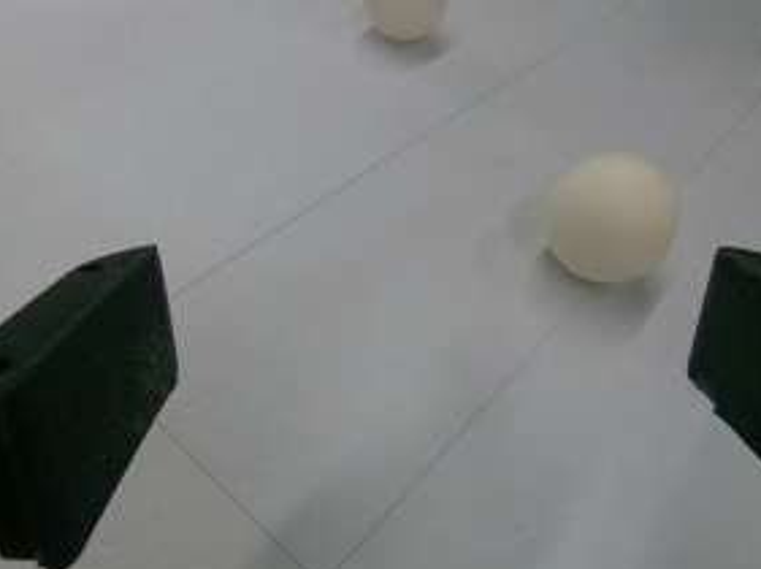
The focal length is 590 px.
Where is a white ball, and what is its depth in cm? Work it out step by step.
Pixel: (613, 207)
Edge pixels: (548, 218), (678, 218)
Apparent span = 678 - 548 = 130 px
Actual span: about 3.8 cm
Depth = focal length * actual span / apparent span = 590 * 3.8 / 130 = 17.2 cm
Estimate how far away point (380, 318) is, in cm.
17.9
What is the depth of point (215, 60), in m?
0.26
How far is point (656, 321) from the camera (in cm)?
18.9
